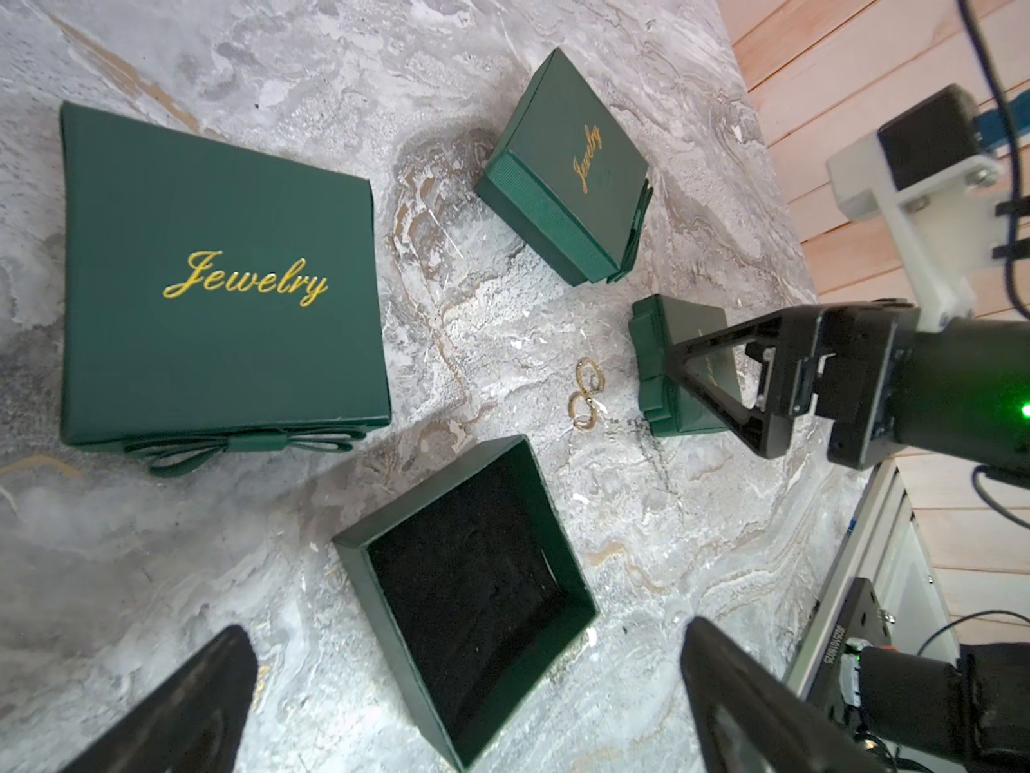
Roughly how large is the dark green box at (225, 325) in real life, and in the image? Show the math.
Actual span ≈ 8.6 cm
Opposite edges: (225, 144), (226, 449)
Span in pixels = √((226 - 225)² + (449 - 144)²) = 305 px
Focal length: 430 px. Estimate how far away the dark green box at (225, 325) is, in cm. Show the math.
Depth = focal length × actual span / span in pixels = 430 × 8.6 / 305 = 12.1 cm
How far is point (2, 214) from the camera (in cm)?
12.7
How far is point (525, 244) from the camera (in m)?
0.245
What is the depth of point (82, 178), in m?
0.110
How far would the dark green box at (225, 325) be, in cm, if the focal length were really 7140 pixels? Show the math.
Depth = focal length × actual span / span in pixels = 7140 × 8.6 / 305 = 201.3 cm
